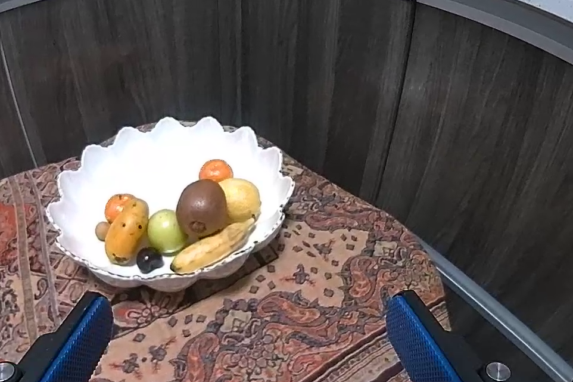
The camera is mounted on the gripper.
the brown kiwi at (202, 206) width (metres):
0.05
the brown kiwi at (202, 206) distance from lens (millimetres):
363
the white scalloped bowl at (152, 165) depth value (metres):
0.51
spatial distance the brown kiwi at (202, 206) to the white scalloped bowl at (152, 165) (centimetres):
18
